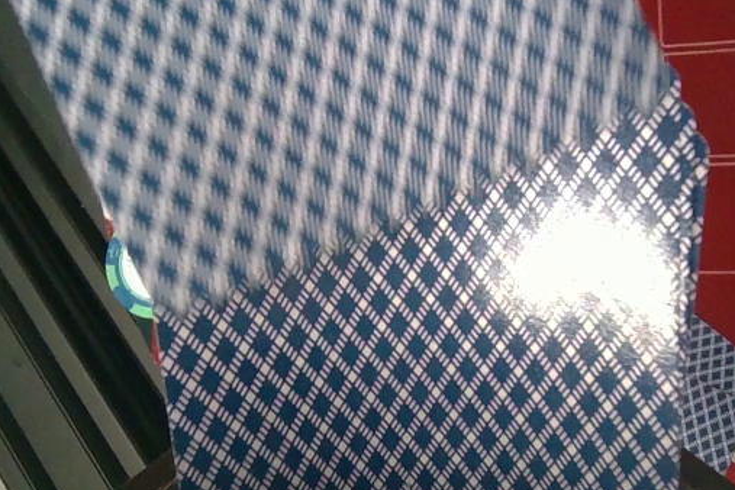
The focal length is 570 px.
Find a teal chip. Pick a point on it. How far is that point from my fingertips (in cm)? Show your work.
Where the fingertips would meet: pixel (425, 441), depth ≈ 9.6 cm
Teal chip: pixel (126, 284), depth ≈ 20.1 cm
Forward = object depth − fingertip depth = 20.1 − 9.6 = 10.5 cm
Right of the fingertips ≈ -10.3 cm
Down from the fingertips ≈ -1.9 cm
Straight-line distance = √(forward² + right² + down²) = √(10.5² + (-10.3)² + (-1.9)²) = 14.8 cm
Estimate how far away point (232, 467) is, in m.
0.07
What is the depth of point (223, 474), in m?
0.07
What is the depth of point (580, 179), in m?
0.06
